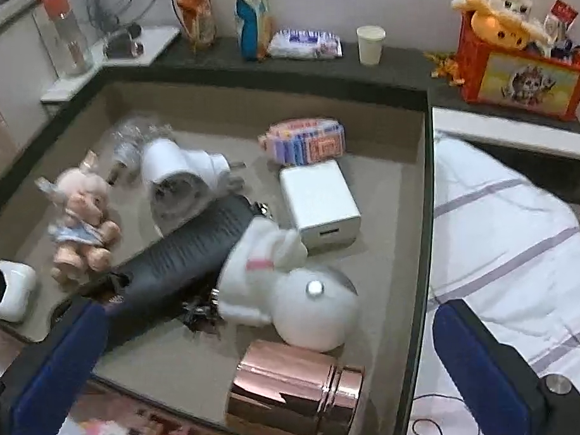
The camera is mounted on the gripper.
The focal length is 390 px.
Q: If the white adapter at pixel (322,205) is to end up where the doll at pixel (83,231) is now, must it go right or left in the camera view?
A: Left.
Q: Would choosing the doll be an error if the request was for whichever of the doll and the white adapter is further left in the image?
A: No.
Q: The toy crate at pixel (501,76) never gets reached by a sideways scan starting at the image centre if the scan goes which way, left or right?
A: Left.
